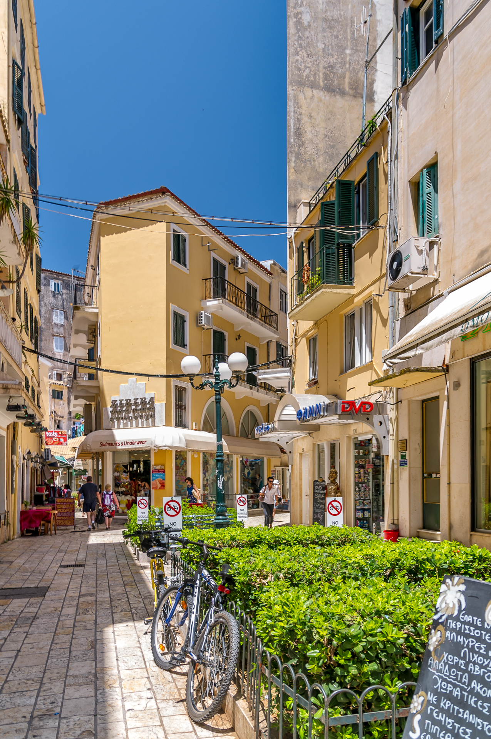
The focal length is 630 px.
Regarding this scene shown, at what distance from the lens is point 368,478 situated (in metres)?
16.0

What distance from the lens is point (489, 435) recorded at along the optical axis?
953 cm

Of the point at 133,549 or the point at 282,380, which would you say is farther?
the point at 282,380

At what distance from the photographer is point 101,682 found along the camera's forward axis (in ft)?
19.3

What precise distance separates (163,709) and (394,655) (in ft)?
8.79

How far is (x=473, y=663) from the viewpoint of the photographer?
252cm

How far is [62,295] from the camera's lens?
2224 inches

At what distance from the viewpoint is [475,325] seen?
24.5 feet

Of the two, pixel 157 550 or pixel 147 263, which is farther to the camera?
pixel 147 263

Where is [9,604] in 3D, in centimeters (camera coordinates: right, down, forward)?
(-359, 356, 951)

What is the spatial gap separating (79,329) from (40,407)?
4.76 meters

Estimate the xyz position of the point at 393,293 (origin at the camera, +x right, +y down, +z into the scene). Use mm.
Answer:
(3162, -1630, 13359)

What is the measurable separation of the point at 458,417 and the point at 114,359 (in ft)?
63.7

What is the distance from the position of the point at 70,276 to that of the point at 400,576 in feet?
186

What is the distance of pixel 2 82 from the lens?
56.3ft

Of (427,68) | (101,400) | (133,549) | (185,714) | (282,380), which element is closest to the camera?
(185,714)

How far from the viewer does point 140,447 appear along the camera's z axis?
2536 cm

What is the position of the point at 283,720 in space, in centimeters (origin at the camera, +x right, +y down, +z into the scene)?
(24, 218, 388)

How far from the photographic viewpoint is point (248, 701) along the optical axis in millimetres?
4570

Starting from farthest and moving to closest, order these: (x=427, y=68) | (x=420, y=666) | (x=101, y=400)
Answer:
(x=101, y=400), (x=427, y=68), (x=420, y=666)

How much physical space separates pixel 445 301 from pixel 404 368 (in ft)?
5.87

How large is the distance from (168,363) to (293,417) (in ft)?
30.4

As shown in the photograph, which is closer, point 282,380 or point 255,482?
point 282,380
